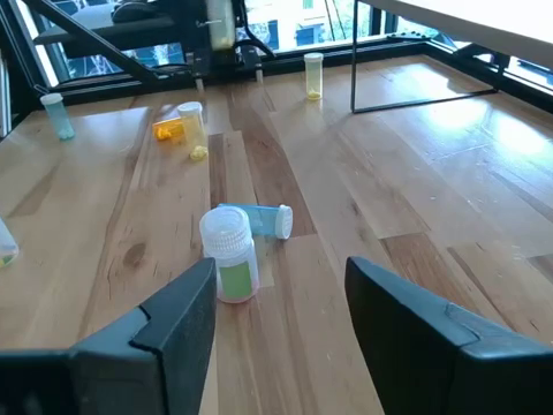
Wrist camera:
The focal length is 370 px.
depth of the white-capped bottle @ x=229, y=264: 9.2 inches
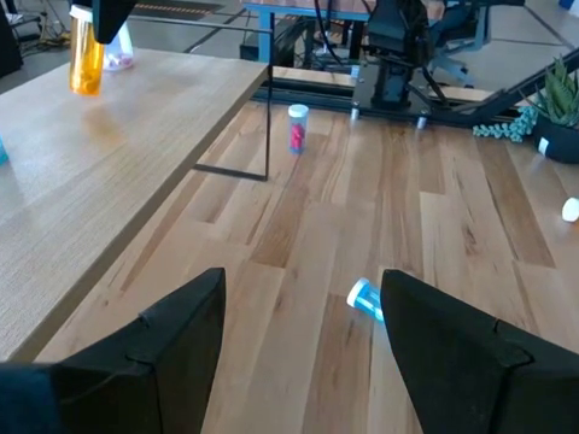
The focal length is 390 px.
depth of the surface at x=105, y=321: 12.8 inches
